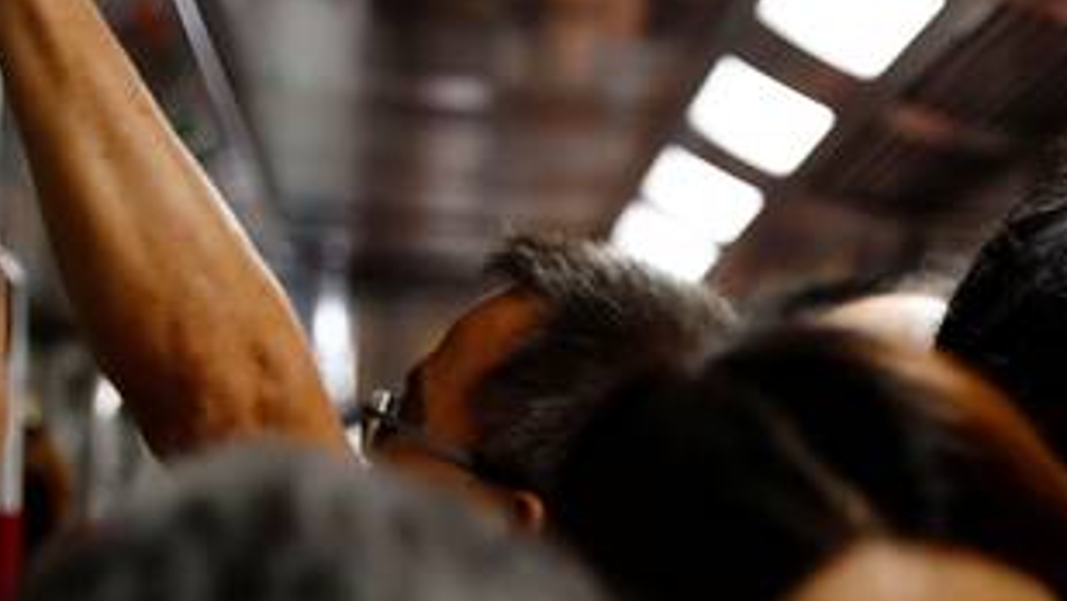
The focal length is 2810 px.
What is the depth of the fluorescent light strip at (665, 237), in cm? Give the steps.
Endpoints: (616, 221), (715, 265)
Actual size ≈ 24.1 cm
Apparent size = √((715 - 616)² + (265 - 221)²) = 108 px
Depth = focal length × actual size / apparent size = 2810 × 24.1 / 108 = 627.0 cm
